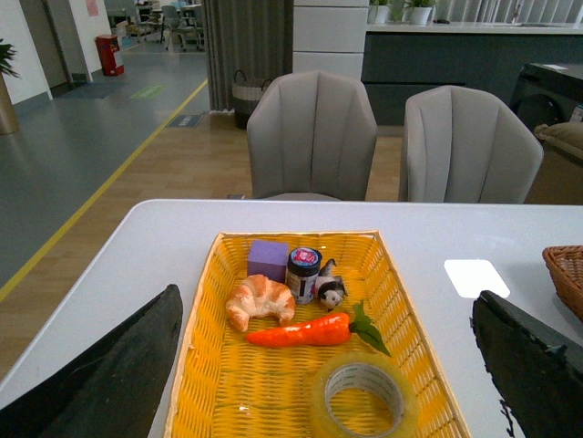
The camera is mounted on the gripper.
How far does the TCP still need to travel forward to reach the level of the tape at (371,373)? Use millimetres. 193 millimetres.
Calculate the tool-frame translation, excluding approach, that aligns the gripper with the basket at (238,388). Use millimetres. Left: 70 millimetres, down: 310 millimetres.
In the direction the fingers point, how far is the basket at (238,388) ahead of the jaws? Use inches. 7.7 inches.
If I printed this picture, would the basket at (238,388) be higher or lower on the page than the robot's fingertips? Lower.
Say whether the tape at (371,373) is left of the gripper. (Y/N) N.
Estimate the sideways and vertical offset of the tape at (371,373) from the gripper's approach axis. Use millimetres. Right: 83 millimetres, down: 283 millimetres.
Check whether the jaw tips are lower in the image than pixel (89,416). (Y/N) N.
